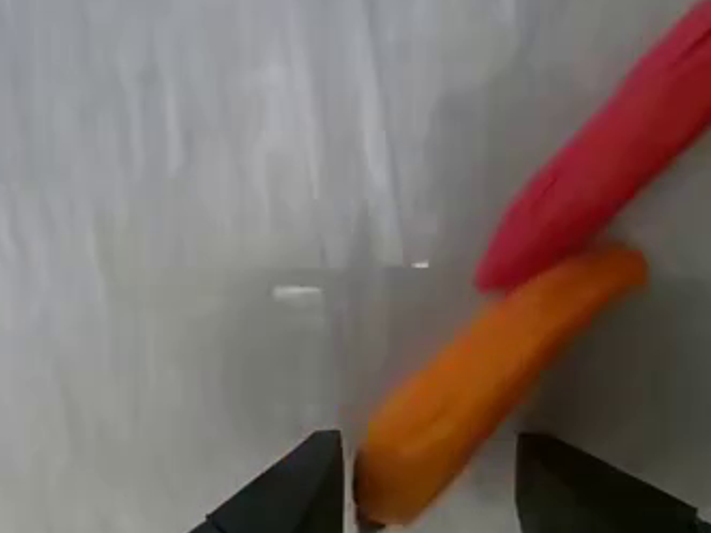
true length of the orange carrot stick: 5.1 centimetres
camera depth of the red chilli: 8.3 centimetres
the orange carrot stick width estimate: 1.3 centimetres
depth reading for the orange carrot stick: 9.3 centimetres
